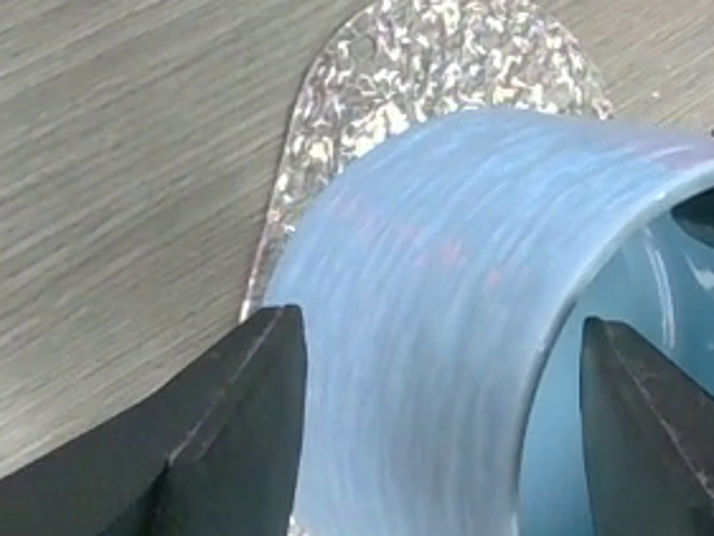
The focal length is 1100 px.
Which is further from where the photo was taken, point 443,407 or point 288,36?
point 288,36

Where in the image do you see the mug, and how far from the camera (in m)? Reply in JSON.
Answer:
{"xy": [473, 265], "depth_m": 0.161}

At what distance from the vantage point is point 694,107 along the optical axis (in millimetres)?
392

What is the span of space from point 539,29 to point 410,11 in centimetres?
4.8

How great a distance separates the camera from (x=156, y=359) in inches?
13.39

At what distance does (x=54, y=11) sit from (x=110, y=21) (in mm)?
16

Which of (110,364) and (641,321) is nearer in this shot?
(641,321)

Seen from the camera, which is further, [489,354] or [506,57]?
[506,57]

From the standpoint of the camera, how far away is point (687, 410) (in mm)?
100

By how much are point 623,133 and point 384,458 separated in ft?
0.213

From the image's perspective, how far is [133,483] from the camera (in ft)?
0.280

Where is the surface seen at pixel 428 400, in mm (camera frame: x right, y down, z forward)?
(11, 19, 159)

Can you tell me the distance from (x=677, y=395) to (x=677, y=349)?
107 mm

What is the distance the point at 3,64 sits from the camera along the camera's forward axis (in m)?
0.324

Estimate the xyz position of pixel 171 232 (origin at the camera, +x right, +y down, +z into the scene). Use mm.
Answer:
(-55, -11, 340)

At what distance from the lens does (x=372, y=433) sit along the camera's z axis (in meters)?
0.170

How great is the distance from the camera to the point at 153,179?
0.338 metres

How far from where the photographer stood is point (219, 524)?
99mm
